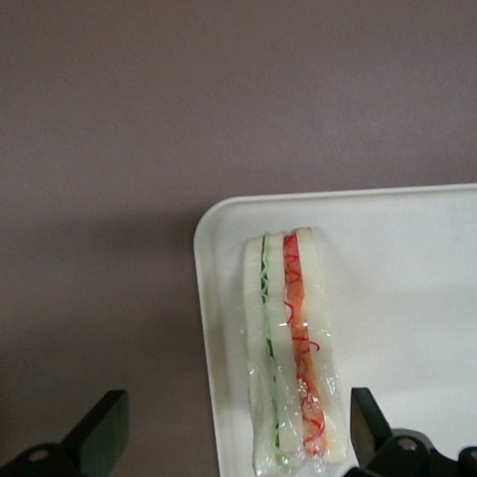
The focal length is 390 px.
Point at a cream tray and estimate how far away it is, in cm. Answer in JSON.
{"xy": [470, 298], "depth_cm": 29.1}
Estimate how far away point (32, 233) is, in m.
0.277
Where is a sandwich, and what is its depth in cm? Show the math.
Location: (290, 348)
Edge pixels: (248, 356), (332, 351)
Apparent size = √((332 - 248)² + (356 - 351)²) = 84 px
Actual size ≈ 5.1 cm
Depth = focal length · actual size / apparent size = 390 · 5.1 / 84 = 23.7 cm
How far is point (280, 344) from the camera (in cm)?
22.6
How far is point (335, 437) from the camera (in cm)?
20.3
